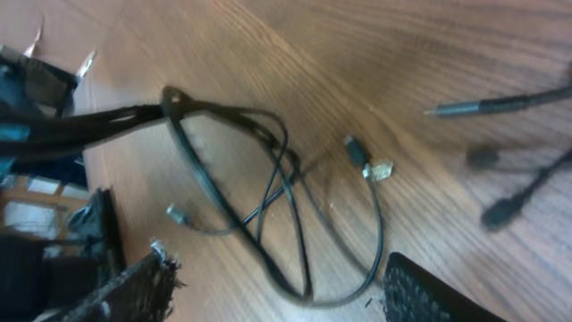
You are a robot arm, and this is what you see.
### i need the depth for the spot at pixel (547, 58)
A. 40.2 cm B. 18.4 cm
B

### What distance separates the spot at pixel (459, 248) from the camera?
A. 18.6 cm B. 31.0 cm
A

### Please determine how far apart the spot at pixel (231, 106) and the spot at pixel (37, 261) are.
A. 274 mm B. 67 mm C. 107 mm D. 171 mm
A

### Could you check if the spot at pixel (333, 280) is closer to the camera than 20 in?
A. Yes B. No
A

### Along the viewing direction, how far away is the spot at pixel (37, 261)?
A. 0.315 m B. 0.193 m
A

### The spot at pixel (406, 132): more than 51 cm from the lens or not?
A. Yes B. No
B

